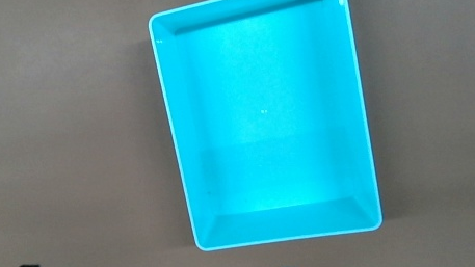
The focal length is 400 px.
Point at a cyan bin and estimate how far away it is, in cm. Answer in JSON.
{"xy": [270, 116], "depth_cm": 61.4}
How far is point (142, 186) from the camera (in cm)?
66.7
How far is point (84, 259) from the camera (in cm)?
70.6
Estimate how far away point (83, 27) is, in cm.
64.6
